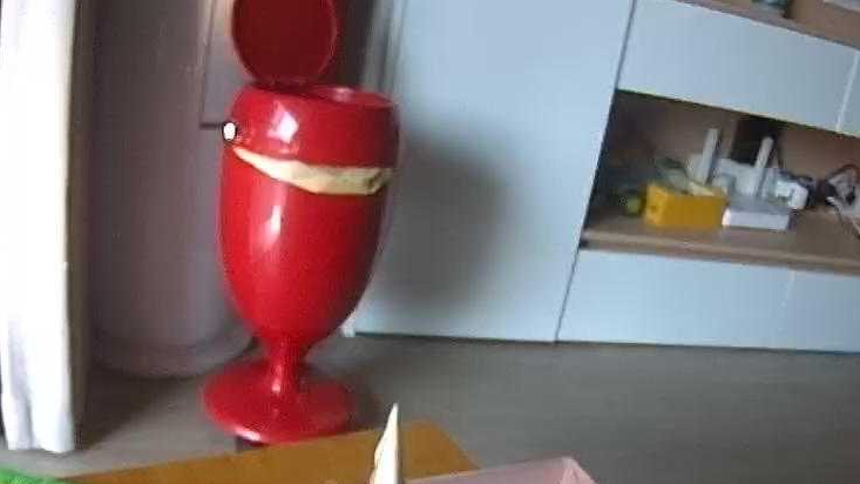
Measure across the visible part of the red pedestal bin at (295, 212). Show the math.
Actual span ≈ 23.5 cm
Edge pixels: (218, 198), (384, 210)
Span in the image = √((384 - 218)² + (210 - 198)²) = 166 px
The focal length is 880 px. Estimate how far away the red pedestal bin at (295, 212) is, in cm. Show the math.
Depth = focal length · actual span / span in the image = 880 · 23.5 / 166 = 124.6 cm
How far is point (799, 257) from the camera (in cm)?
199.0
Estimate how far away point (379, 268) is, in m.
1.72
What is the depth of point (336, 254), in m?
1.21
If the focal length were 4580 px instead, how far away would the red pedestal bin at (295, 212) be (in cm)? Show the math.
Depth = focal length · actual span / span in the image = 4580 · 23.5 / 166 = 648.4 cm
